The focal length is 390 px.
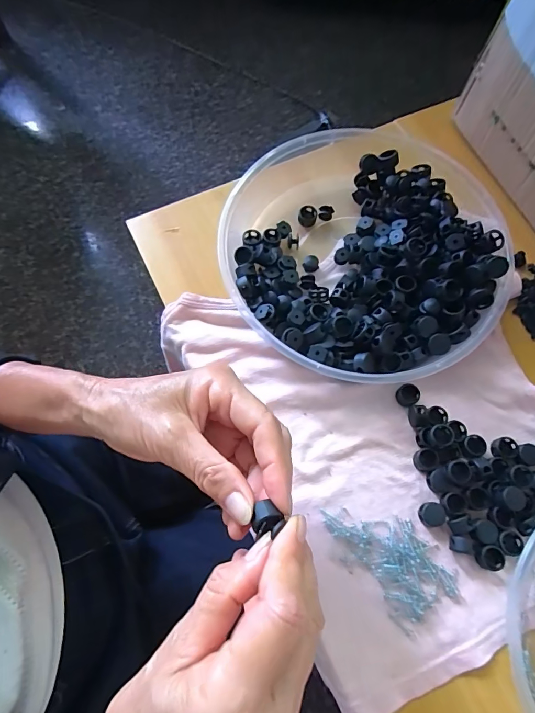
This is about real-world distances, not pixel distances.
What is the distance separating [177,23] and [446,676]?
1580mm

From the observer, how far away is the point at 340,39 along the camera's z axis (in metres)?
1.252

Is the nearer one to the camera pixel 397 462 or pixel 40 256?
pixel 397 462

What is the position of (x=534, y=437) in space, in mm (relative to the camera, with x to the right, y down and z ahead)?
(210, 65, 301)

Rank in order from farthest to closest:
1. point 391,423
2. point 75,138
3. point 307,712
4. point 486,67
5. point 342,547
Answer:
point 75,138, point 307,712, point 486,67, point 391,423, point 342,547

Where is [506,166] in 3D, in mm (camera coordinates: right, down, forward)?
(223, -176, 377)

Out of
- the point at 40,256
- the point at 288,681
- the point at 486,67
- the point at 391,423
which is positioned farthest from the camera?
the point at 40,256

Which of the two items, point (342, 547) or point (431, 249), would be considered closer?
point (342, 547)

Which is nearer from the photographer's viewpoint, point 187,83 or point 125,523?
point 125,523

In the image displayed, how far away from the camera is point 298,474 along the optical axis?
0.951 feet

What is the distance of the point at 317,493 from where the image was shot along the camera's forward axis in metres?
0.285

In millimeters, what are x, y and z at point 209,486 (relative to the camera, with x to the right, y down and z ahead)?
(-30, 67, 195)

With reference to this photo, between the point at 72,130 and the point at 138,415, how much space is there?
1187mm

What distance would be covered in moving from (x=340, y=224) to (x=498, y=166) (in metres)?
0.163

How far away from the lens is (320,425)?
306 millimetres

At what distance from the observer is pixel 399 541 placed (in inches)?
10.63

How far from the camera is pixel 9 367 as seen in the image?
26.5 centimetres

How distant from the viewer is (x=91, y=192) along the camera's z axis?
1.042 metres

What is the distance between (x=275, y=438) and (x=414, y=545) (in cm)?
15.5

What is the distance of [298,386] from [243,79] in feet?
3.934

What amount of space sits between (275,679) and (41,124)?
1.376m

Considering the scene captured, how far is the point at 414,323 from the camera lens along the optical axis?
0.312 m

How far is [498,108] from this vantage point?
36.2 centimetres
